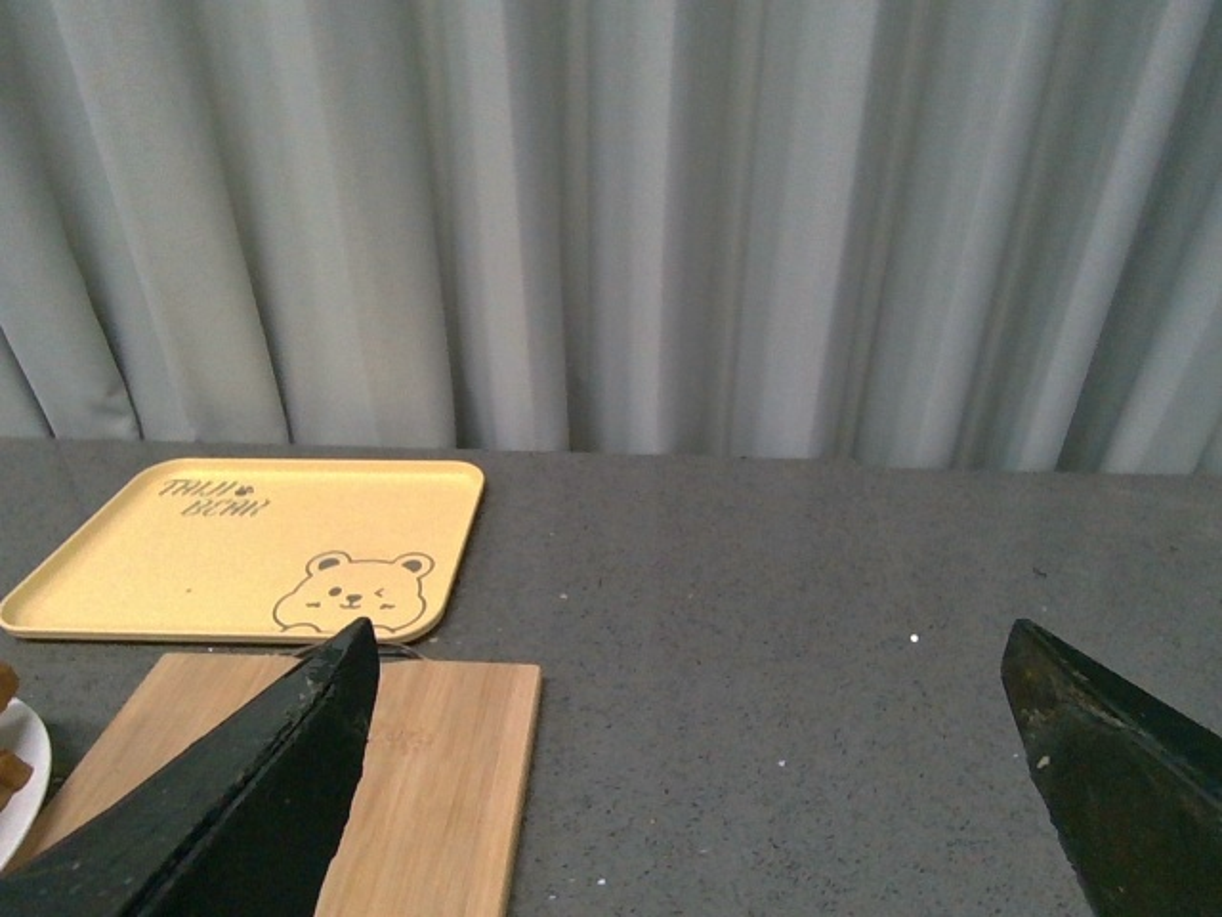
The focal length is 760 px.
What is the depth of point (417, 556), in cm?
58.3
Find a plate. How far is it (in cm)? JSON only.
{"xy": [23, 734], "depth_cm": 40.9}
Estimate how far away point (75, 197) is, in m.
0.646
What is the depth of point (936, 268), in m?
0.644
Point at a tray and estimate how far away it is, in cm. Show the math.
Position in the image: (214, 549)
Opposite edges: (62, 547), (461, 553)
Span in pixels = sqrt((461 - 62)^2 + (553 - 547)^2) = 399 px
True span: about 31.2 cm
Distance from the camera = focal length * true span / span in pixels = 760 * 31.2 / 399 = 59.4 cm
